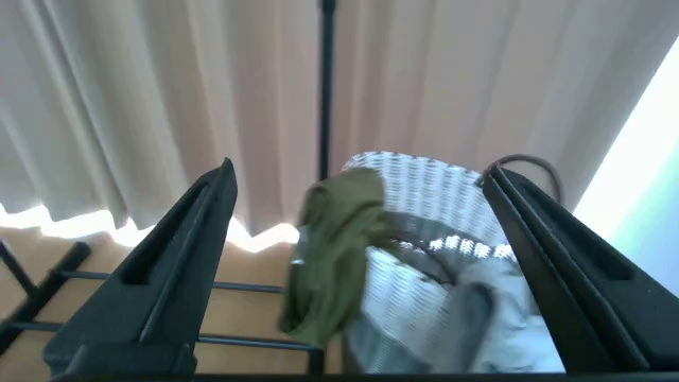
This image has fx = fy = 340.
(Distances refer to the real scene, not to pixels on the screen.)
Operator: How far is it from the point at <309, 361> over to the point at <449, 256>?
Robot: roughly 383 mm
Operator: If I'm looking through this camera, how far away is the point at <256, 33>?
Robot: Around 789 mm.
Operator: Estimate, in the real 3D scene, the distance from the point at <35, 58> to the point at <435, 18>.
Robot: Straight line: 941 mm.
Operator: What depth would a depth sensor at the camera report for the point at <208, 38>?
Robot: About 791 mm from the camera.
